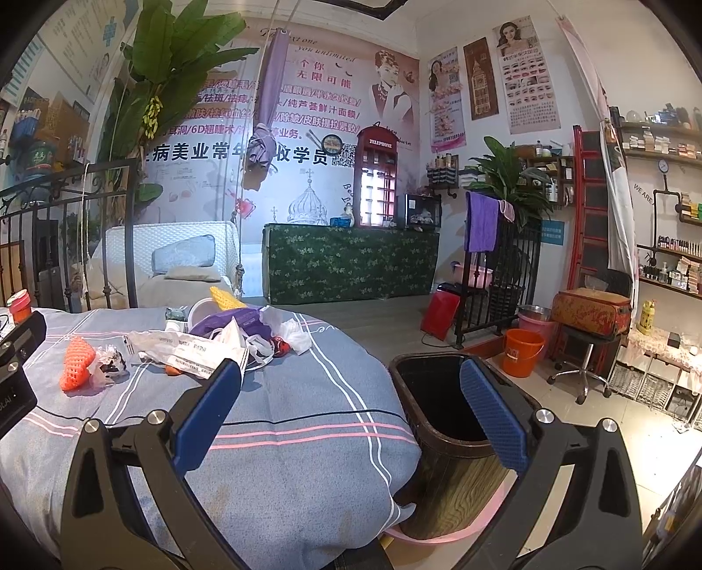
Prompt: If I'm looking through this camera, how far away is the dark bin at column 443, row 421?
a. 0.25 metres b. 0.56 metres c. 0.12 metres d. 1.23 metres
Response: b

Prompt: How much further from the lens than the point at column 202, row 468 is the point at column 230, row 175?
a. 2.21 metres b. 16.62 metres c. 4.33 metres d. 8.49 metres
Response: a

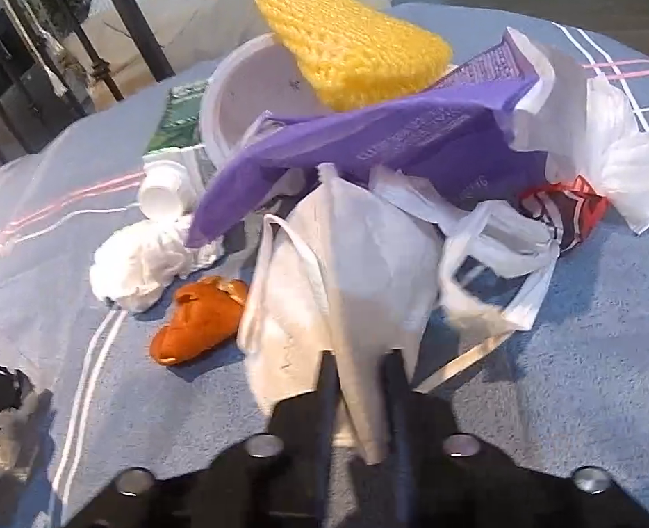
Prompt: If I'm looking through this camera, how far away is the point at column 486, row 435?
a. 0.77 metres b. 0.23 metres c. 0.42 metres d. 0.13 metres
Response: d

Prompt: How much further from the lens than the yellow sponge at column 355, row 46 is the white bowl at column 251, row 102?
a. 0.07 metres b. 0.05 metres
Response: b

